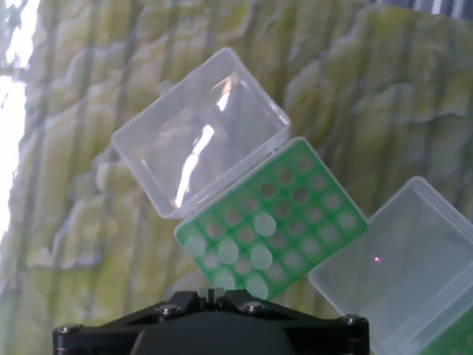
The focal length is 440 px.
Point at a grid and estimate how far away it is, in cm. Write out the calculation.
Position in the image: (286, 220)
Endpoints: (208, 277), (335, 181)
Size in the image = √((335 − 208)² + (277 − 181)²) = 159 px
Actual size ≈ 11.8 cm
Distance from the camera = focal length × actual size / size in the image = 440 × 11.8 / 159 = 32.7 cm
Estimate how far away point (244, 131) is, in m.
0.461
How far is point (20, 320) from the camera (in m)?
0.486
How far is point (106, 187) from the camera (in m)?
0.471
